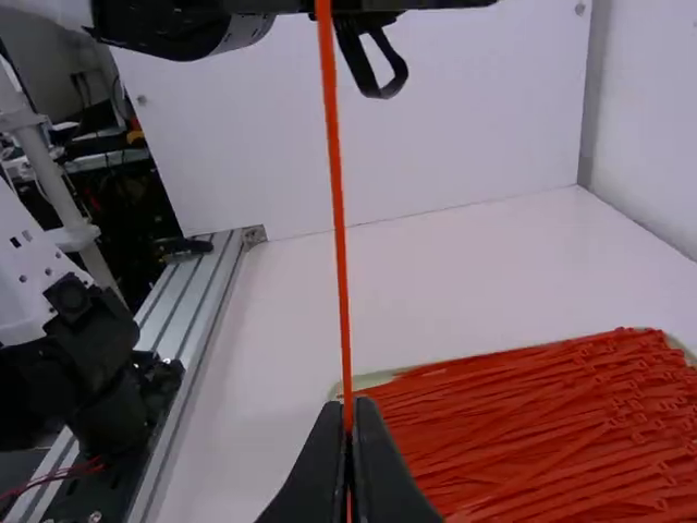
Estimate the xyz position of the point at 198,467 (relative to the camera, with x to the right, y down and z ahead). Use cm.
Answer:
(-14.8, 19.7, 41.6)

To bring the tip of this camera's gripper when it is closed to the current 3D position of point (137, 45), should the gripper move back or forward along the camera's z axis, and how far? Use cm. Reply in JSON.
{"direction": "forward", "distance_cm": 9.3}

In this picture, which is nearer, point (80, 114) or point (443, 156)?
point (443, 156)

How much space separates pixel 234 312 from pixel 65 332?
32.0cm

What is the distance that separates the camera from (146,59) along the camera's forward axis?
66.8 centimetres

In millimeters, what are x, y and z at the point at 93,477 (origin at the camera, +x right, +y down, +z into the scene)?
(-226, 186, 372)

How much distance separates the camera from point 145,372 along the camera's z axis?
0.468 m

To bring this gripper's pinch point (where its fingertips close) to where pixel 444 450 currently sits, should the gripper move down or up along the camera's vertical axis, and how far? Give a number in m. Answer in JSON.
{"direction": "down", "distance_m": 0.129}

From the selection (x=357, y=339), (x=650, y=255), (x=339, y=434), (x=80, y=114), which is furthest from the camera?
(x=80, y=114)

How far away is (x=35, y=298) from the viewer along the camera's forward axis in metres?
0.306

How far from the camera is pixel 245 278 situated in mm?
719

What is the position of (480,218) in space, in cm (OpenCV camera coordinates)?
(23.5, -8.6, 76.6)

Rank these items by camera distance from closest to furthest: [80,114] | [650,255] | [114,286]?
[650,255] → [114,286] → [80,114]

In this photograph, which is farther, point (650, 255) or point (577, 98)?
point (577, 98)

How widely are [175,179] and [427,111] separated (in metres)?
0.460

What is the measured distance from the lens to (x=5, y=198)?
0.993 feet

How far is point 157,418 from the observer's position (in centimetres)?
41.6

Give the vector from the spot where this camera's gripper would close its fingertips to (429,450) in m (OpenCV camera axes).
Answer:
(0.071, 0.130, 0.286)

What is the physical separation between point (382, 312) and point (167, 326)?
0.292 meters

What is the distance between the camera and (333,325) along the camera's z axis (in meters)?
0.571

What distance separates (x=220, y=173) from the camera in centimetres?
76.4

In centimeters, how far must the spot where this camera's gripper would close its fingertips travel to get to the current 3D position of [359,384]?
38.5

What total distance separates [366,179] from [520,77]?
0.310m

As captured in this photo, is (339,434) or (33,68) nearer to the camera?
(339,434)

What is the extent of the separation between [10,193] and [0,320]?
0.092m

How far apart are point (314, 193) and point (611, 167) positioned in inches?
20.82

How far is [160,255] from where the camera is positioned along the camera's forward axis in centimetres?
75.6
